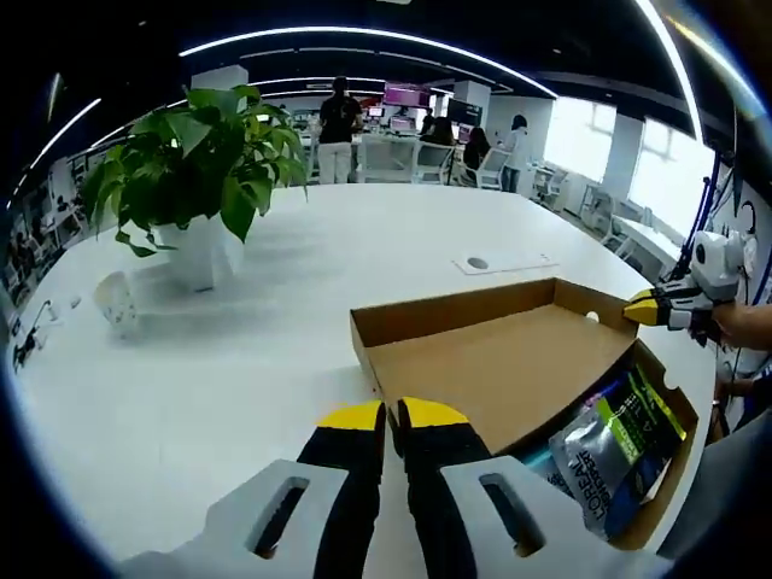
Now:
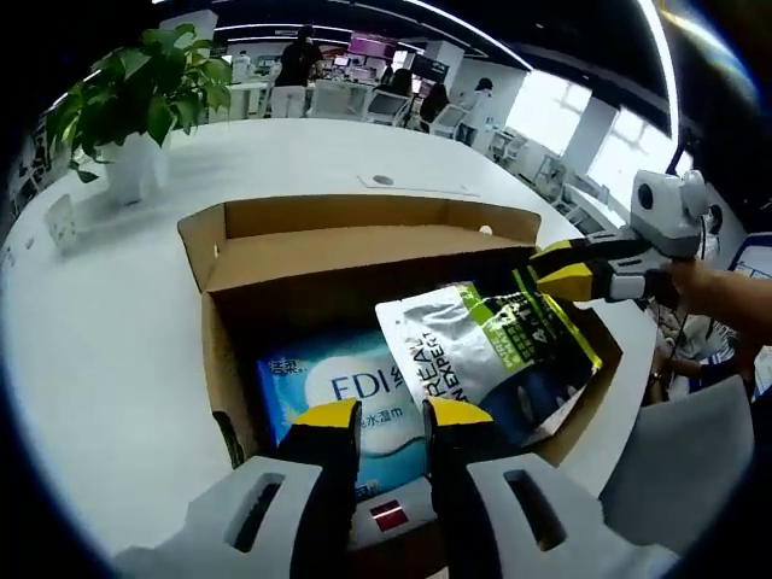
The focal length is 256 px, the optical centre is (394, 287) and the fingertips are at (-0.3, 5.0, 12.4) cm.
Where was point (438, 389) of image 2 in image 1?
[591, 491]
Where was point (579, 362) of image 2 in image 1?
[672, 440]
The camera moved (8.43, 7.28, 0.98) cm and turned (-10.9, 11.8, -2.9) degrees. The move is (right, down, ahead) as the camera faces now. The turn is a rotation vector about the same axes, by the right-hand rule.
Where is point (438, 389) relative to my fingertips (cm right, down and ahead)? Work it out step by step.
Match in image 1: (591, 491)
Lens distortion: too large to triangulate
Depth by eye ~ 13.5 cm
Right of the camera ~ 2.5 cm
Down from the camera ~ 5.8 cm
Offset = (right, down, depth) - fingertips = (2.5, 5.8, 13.5) - (-0.3, 5.0, 12.4) = (2.8, 0.8, 1.1) cm
Between the fingers? maybe
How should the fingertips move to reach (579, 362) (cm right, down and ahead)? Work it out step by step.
Match in image 1: (672, 440)
Lens distortion: too large to triangulate
Depth by eye ~ 15.9 cm
Right of the camera ~ 14.9 cm
Down from the camera ~ 6.1 cm
Offset = (right, down, depth) - fingertips = (14.9, 6.1, 15.9) - (-0.3, 5.0, 12.4) = (15.2, 1.1, 3.5) cm
Between the fingers? no
